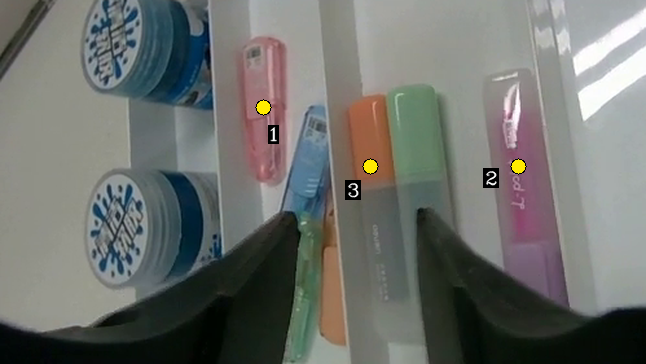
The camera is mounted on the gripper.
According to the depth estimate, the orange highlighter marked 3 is 24.7 centimetres from the camera.
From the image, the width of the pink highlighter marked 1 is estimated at 2.5 centimetres.
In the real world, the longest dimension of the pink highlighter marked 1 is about 8.5 centimetres.
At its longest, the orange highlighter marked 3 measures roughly 11.9 centimetres.
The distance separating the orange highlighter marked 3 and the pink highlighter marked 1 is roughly 8.7 centimetres.
